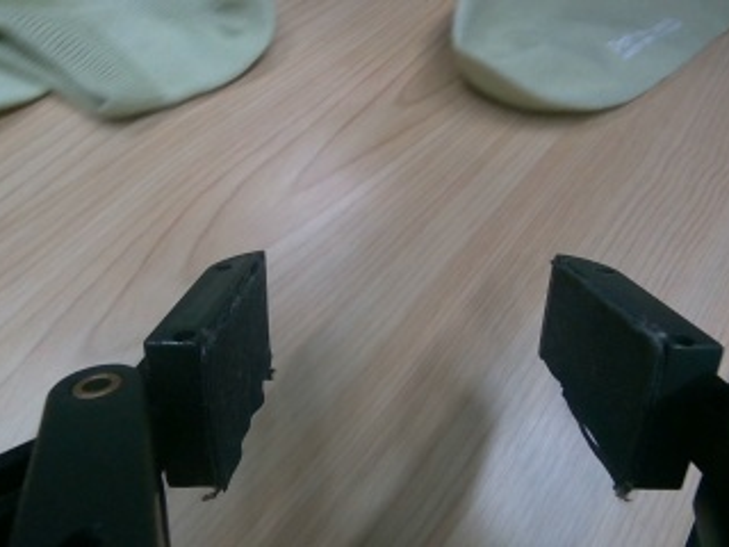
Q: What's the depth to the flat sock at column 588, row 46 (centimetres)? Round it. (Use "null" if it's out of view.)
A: 19 centimeters
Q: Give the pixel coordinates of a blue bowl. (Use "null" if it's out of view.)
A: null
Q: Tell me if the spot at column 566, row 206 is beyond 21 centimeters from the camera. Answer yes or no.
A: No
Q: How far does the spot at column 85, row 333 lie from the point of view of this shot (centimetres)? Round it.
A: 11 centimeters
